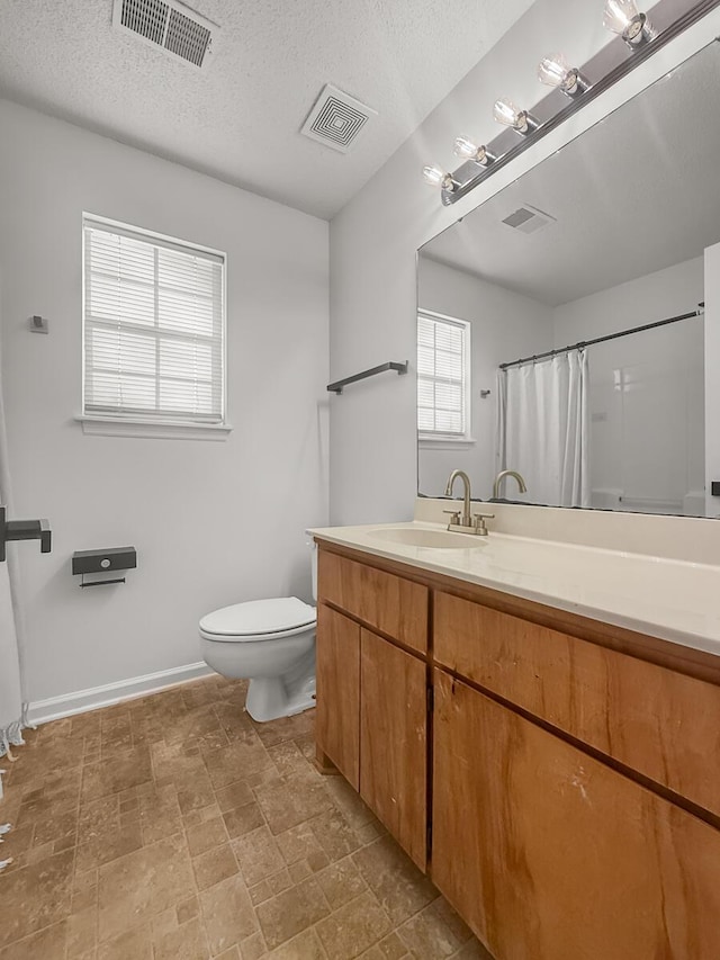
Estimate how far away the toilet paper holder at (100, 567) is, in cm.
186.9
